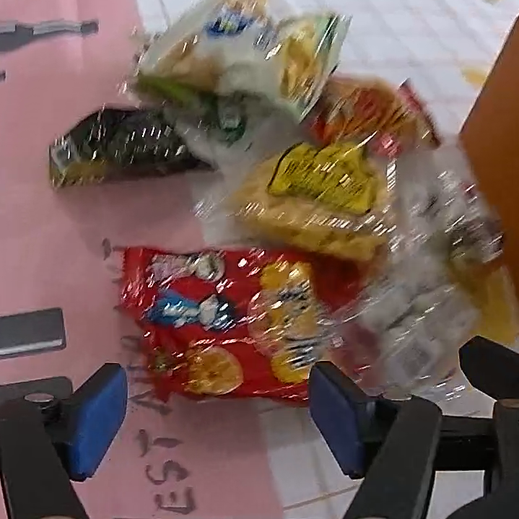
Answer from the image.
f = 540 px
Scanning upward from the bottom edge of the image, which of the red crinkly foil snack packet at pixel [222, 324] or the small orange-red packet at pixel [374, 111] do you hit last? The small orange-red packet.
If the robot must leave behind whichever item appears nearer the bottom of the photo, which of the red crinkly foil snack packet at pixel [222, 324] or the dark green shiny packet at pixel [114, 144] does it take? The dark green shiny packet.
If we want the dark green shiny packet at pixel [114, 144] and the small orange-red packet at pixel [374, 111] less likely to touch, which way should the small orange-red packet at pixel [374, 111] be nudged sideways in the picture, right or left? Right.
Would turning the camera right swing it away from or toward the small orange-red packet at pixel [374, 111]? Toward.
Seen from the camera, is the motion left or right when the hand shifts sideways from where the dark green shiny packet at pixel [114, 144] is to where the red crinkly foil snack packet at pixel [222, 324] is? Right.
